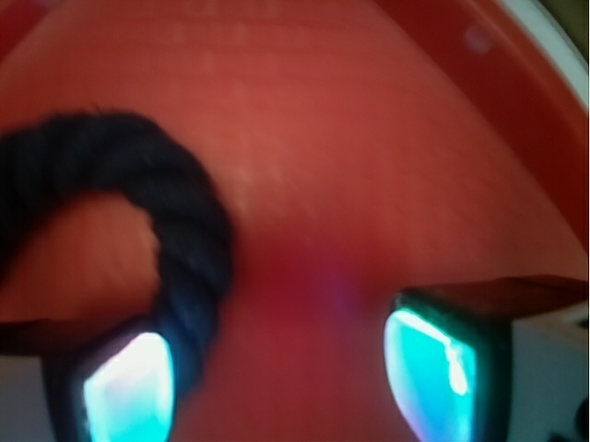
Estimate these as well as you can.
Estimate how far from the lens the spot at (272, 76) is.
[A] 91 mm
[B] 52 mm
A
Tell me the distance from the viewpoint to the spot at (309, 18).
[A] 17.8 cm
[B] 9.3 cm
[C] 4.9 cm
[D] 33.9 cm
B
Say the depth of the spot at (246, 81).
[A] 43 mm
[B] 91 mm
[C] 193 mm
B
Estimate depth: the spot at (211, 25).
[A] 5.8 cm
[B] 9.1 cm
B
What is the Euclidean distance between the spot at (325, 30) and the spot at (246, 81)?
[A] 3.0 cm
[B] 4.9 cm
A
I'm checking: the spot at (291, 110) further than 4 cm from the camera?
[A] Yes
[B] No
A
